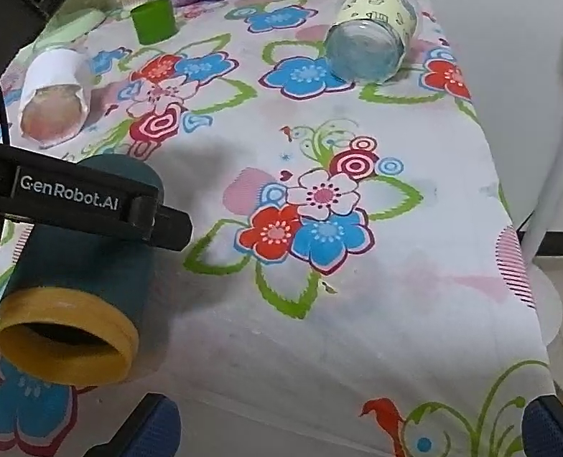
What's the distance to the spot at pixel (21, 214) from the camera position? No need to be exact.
The camera sees the spot at pixel (21, 214) at a depth of 11 centimetres.

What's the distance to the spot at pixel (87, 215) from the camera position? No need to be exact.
The camera sees the spot at pixel (87, 215) at a depth of 14 centimetres.

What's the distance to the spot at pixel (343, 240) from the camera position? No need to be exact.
The camera sees the spot at pixel (343, 240) at a depth of 22 centimetres.

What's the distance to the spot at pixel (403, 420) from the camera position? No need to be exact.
The camera sees the spot at pixel (403, 420) at a depth of 15 centimetres.

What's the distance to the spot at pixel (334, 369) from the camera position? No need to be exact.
The camera sees the spot at pixel (334, 369) at a depth of 17 centimetres.

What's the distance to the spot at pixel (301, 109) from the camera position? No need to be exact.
The camera sees the spot at pixel (301, 109) at a depth of 31 centimetres.

